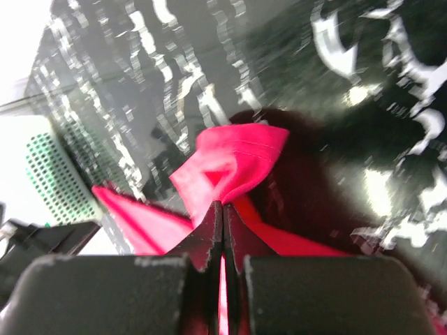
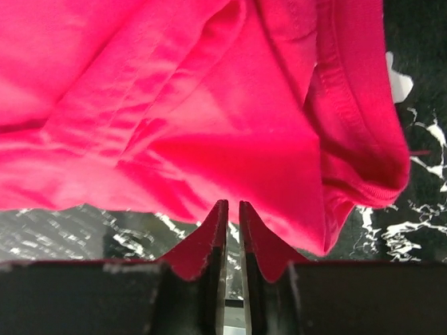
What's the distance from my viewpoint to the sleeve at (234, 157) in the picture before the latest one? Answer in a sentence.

The distance from the camera to the sleeve at (234, 157) in the picture before the latest one comes out to 159 mm.

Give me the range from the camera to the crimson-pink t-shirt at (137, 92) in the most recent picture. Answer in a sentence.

The crimson-pink t-shirt at (137, 92) in the most recent picture lies at roughly 157 mm from the camera.

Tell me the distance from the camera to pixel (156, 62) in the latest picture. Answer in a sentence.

The distance between the lens and pixel (156, 62) in the latest picture is 143 mm.

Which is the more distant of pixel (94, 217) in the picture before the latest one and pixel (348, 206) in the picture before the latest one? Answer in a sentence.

In terms of distance to the camera, between pixel (94, 217) in the picture before the latest one and pixel (348, 206) in the picture before the latest one the larger belongs to pixel (94, 217) in the picture before the latest one.

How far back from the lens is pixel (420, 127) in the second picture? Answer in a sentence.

The estimated depth of pixel (420, 127) in the second picture from the camera is 162 mm.

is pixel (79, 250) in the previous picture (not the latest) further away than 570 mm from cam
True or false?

False

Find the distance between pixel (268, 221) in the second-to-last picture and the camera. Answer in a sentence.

The depth of pixel (268, 221) in the second-to-last picture is 197 mm.

